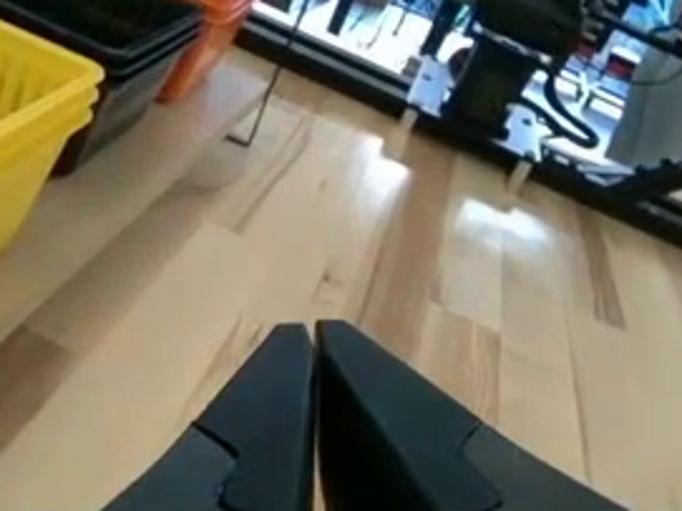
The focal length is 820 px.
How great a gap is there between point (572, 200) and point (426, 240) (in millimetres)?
250

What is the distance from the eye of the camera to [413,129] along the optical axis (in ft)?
2.425

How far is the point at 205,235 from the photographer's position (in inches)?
17.20

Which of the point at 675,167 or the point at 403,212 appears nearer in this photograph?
the point at 403,212

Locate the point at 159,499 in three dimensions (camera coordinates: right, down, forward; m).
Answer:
(-0.014, 0.018, 0.061)

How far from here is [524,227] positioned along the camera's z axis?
0.641m

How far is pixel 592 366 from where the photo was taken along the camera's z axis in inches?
19.53

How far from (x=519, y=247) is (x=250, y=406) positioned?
1.770 feet

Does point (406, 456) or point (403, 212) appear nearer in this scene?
point (406, 456)

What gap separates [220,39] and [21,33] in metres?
0.215

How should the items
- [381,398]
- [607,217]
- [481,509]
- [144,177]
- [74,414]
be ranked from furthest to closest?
1. [607,217]
2. [144,177]
3. [74,414]
4. [381,398]
5. [481,509]

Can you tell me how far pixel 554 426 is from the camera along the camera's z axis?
0.424 m

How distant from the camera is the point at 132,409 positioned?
1.006ft

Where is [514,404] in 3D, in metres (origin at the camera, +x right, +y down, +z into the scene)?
(0.085, 0.074, 0.426)

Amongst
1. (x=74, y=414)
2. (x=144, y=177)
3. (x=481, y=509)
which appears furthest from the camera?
(x=144, y=177)

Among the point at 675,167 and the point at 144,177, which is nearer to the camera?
the point at 144,177

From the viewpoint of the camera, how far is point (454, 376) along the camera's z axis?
1.388 feet

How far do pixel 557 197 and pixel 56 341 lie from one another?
51.7cm

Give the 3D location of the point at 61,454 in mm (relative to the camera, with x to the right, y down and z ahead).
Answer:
(-97, 69, 275)

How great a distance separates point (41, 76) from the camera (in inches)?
10.13

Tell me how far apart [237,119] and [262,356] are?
1.560ft

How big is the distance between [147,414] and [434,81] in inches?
21.79

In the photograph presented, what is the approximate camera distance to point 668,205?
2.534 ft
